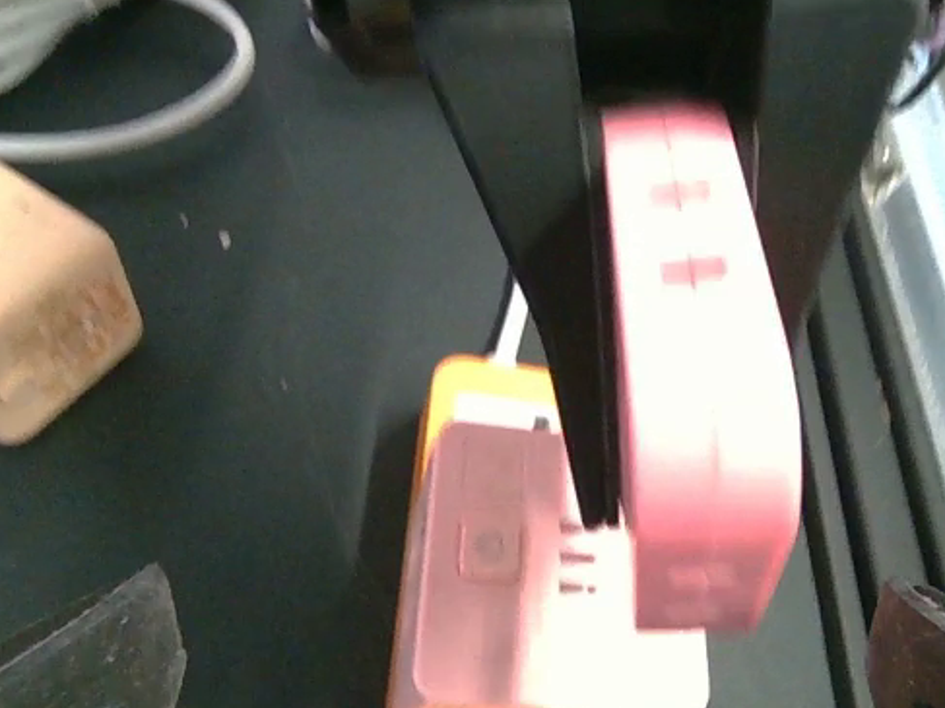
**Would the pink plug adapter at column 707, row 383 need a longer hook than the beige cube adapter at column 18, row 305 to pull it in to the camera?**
no

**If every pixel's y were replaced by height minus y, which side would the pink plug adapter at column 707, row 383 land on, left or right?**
right

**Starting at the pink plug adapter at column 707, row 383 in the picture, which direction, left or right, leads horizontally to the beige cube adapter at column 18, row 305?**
left

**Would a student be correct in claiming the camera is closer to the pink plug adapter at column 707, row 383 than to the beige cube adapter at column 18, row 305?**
yes

